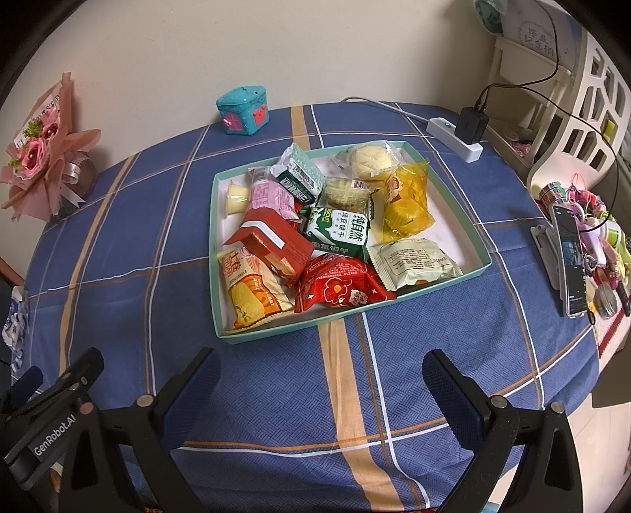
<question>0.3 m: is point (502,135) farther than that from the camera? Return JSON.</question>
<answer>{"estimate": true}</answer>
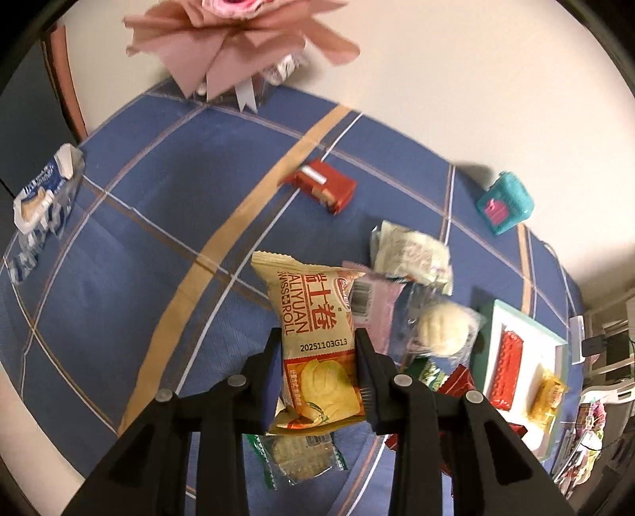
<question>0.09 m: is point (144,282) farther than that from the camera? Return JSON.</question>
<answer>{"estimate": true}</answer>
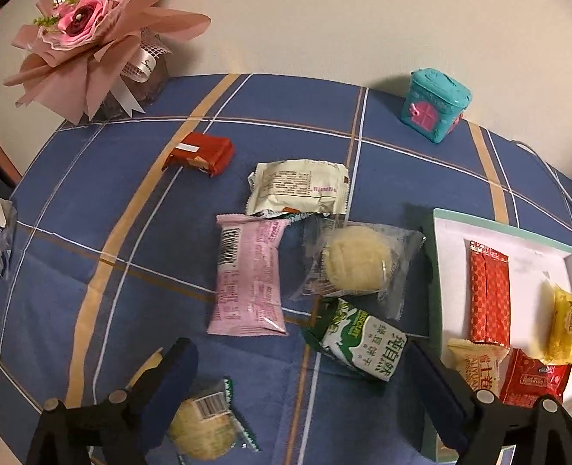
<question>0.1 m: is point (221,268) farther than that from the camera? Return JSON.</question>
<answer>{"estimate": true}</answer>
